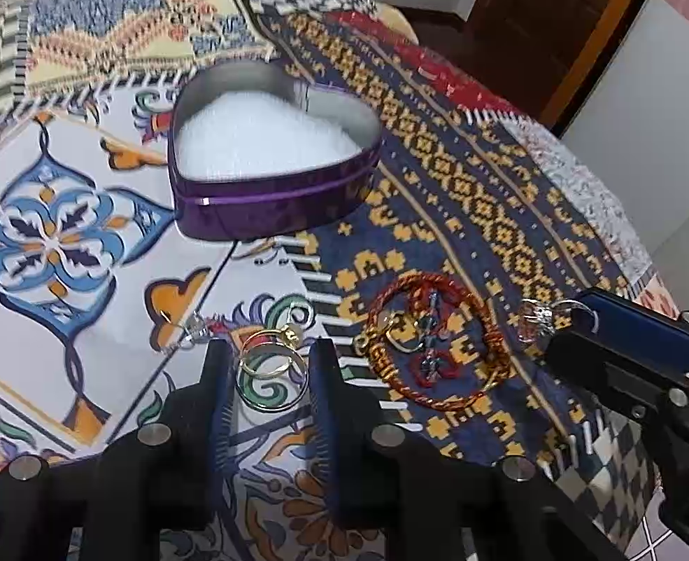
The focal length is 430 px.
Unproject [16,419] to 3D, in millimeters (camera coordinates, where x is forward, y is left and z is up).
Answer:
(93, 91, -43)

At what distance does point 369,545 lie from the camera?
0.121 metres

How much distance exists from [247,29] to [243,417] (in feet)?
0.892

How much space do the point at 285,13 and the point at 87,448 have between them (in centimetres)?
33.9

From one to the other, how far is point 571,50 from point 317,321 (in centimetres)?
187.4

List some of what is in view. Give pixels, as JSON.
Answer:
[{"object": "bracelet", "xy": [433, 347]}]

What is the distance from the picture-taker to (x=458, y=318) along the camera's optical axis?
0.185 meters

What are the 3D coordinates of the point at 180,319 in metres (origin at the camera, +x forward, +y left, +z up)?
(0.154, 0.062, -0.015)

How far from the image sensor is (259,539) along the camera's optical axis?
0.111 m

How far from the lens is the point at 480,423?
6.18 inches

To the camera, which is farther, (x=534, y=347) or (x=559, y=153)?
(x=559, y=153)

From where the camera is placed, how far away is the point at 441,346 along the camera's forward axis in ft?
0.571

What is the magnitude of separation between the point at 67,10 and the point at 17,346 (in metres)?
0.269

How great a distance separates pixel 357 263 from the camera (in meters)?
0.185

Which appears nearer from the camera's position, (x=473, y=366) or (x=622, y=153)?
(x=473, y=366)

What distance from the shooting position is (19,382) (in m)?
0.100

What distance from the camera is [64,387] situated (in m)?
0.107
